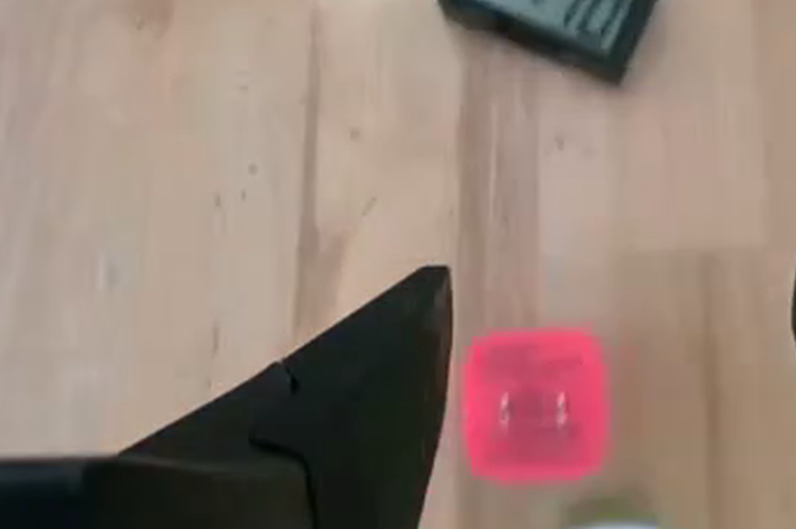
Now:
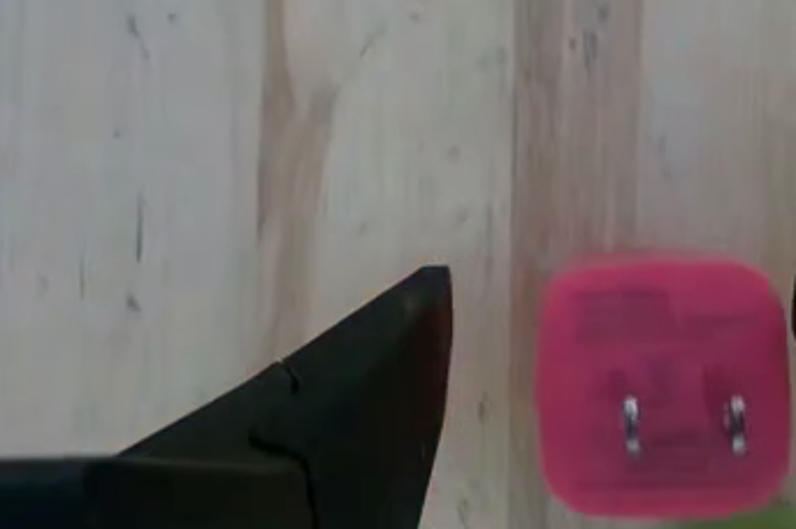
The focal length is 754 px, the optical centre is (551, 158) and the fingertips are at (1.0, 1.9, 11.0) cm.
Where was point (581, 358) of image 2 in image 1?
[492, 385]
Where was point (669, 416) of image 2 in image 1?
[541, 420]
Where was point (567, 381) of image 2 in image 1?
[483, 399]
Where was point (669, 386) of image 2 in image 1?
[543, 403]
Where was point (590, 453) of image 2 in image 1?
[496, 443]
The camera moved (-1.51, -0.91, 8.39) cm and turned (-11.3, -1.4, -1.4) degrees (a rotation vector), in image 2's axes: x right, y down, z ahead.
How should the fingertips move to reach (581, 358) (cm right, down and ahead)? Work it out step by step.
In image 1: (492, 385)
Lens distortion: small
With the camera's turn undone = (492, 385) rotated by (11.3, 1.4, 1.4) degrees = (509, 229)
Parallax in y = 229 - 358 = -129 px
Pixels from centre = 229 - 158 = 71 px
Depth = (focal length * move down - pixels from centre * move ahead) / parallax = (754 * (-0.91) - 71 * 8.39) / (-129) = (-686.14 - 595.69) / (-129) = -1281.83 / (-129) = 9.9 cm
Right of the camera = (x - centre x) * depth / focal length = (581 - 551) * 9.9 / 754 = 0.4 cm
Down from the camera = (y - centre y) * depth / focal length = (358 - 158) * 9.9 / 754 = 2.6 cm
Offset = (right, down, depth) - fingertips = (0.4, 2.6, 9.9) - (1.0, 1.9, 11.0) = (-0.6, 0.7, -1.1) cm
Would the fingertips close on that exact spot? yes
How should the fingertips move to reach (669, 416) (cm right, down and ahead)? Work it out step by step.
In image 1: (541, 420)
Lens distortion: small
With the camera's turn undone = (541, 420) rotated by (11.3, 1.4, 1.4) degrees = (555, 262)
Parallax in y = 262 - 416 = -154 px
Pixels from centre = 262 - 158 = 104 px
Depth = (focal length * move down - pixels from centre * move ahead) / parallax = (754 * (-0.91) - 104 * 8.39) / (-154) = (-686.14 - 872.56) / (-154) = -1558.7 / (-154) = 10.1 cm
Right of the camera = (x - centre x) * depth / focal length = (669 - 551) * 10.1 / 754 = 1.6 cm
Down from the camera = (y - centre y) * depth / focal length = (416 - 158) * 10.1 / 754 = 3.5 cm
Offset = (right, down, depth) - fingertips = (1.6, 3.5, 10.1) - (1.0, 1.9, 11.0) = (0.6, 1.6, -0.9) cm
Would the fingertips close on that exact spot? maybe
